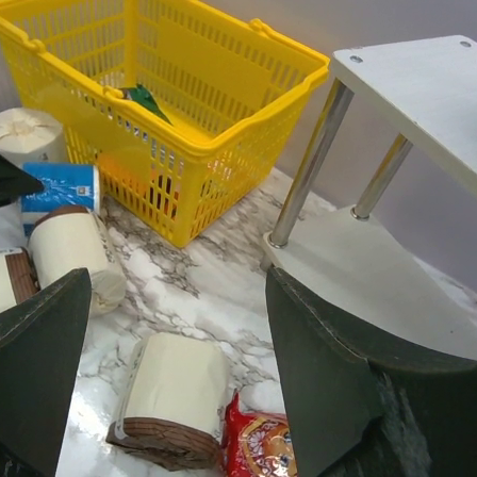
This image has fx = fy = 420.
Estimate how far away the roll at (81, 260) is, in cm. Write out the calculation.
Physical span ≈ 9.3 cm
Opposite edges: (39, 278), (112, 248)
Span in pixels = √((112 - 39)² + (278 - 248)²) = 79 px
Distance = focal length × physical span / span in pixels = 420 × 9.3 / 79 = 49.4 cm
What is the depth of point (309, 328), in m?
0.094
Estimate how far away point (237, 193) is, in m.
0.696
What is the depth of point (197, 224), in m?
0.633
